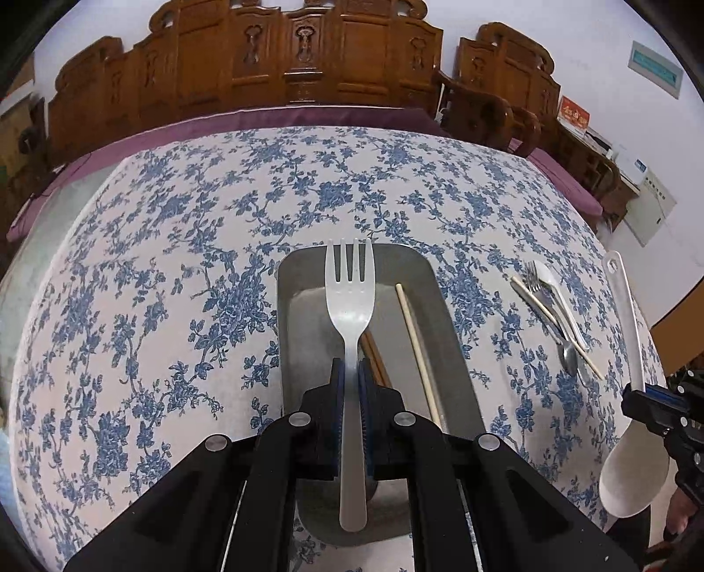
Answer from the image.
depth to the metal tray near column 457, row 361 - 0.180m.
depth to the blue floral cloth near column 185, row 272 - 0.245m.
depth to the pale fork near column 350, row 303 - 0.160m.
